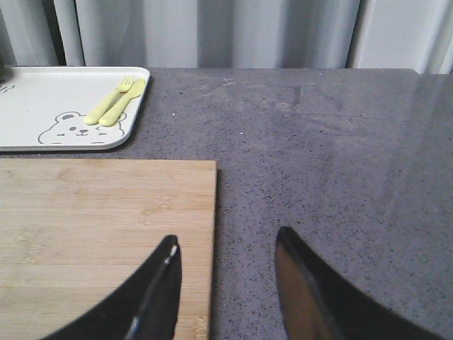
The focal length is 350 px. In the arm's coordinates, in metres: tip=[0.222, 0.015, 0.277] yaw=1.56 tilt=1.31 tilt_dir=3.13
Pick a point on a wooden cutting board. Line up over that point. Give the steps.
Wooden cutting board: at (83, 219)
Spot straight below the gripper: below the image
Gap right in the image ≈ -0.147 m
Gap up in the image ≈ 0.170 m
Image right, in the arm's axes = (cos(yaw), sin(yaw)) = (cos(1.56), sin(1.56)) = (0.011, 1.000)
Image up, in the arm's axes = (-sin(yaw), cos(yaw)) = (-1.000, 0.011)
Move = gap right × image right + gap up × image up = -0.147 × (0.011, 1.000) + 0.170 × (-1.000, 0.011) = (-0.172, -0.145) m
New position = tip + move = (0.222, 0.015) + (-0.172, -0.145) = (0.050, -0.130) m
Distance to move = √((-0.172)² + (-0.145)²) = 0.225 m
Lined up already (within 0.02 m)? 0.225 ≥ 0.02, so no
